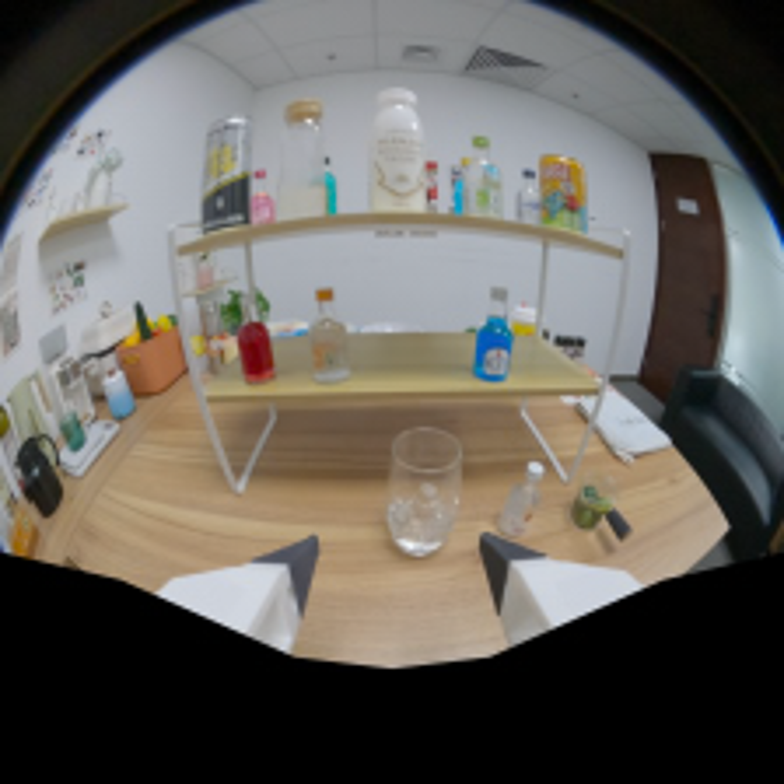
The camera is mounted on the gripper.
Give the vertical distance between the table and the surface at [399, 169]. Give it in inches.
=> It's 14.7in up.
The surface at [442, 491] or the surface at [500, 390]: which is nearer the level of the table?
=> It's the surface at [442, 491].
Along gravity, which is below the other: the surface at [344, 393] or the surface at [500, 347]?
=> The surface at [344, 393] is lower.
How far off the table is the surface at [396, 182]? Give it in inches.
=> Its height is 14.2in.
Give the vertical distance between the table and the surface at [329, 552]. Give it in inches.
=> Its height is 0.0in.
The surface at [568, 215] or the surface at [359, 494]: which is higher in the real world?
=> It's the surface at [568, 215].
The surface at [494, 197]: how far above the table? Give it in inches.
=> Its height is 13.9in.
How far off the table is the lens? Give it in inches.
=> The camera is at 11.8in.
